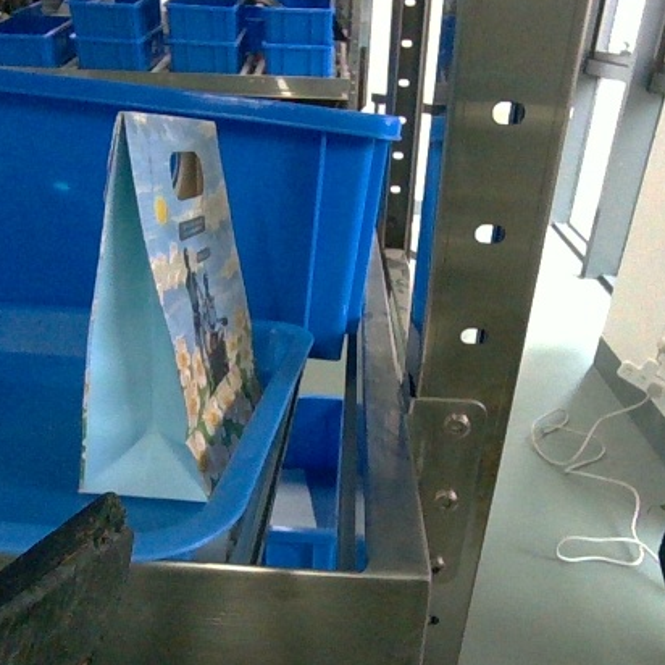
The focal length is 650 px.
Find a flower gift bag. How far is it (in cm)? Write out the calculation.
Location: (173, 389)
Edge pixels: (166, 498), (188, 121)
Span in the image = √((188 - 166)² + (498 - 121)²) = 378 px
Real span ≈ 16.7 cm
Depth = focal length × real span / span in the image = 650 × 16.7 / 378 = 28.7 cm
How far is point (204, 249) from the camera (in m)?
0.307
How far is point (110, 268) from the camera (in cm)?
24.0
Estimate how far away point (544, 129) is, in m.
0.259
